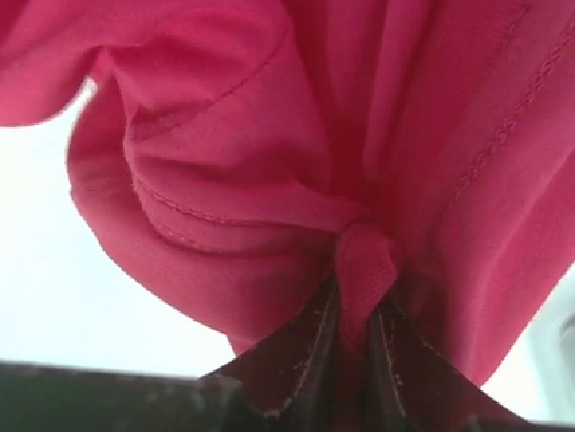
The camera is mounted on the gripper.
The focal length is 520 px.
Measured in 3D, the distance from the spot at (432, 185) to the spot at (288, 251) is 4.5 cm.
The distance separating the spot at (2, 169) and the spot at (69, 306) is roughly 10.1 cm.
Comparing the spot at (157, 169) with the spot at (69, 306), the object at greater depth is the spot at (69, 306).
Out of the spot at (288, 251) and the spot at (75, 290), the one further from the camera is the spot at (75, 290).
In this image, the depth of the spot at (192, 93) is roughly 13.7 cm.
From where the picture was taken, the spot at (432, 185) is about 14.4 cm away.
The camera is separated from the spot at (2, 169) by 21.9 cm.
